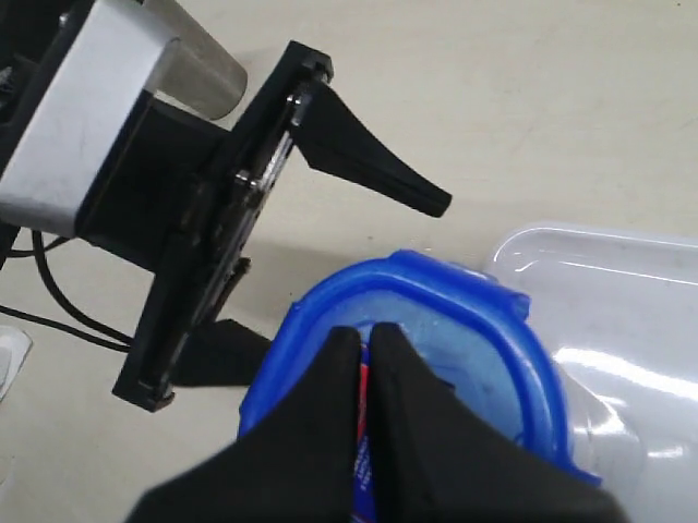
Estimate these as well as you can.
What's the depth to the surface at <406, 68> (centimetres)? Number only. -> 41.3
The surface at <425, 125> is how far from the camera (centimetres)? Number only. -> 38.1
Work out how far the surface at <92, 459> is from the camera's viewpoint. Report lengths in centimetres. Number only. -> 46.7
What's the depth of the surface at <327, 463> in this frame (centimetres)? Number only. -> 6.4
